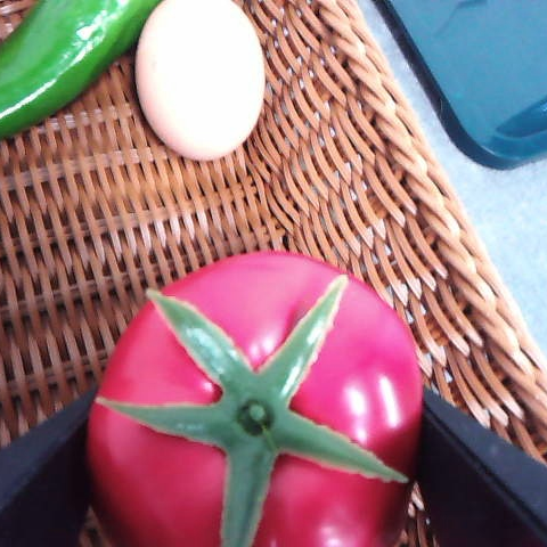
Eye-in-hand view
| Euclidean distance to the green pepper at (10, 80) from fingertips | 5.1 inches |
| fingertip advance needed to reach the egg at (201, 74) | 2.8 inches |
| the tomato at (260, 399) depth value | 3.3 inches |
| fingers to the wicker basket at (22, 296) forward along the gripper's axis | 2.1 inches |
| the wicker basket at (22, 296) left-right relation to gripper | left |
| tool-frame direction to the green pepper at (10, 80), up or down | up |
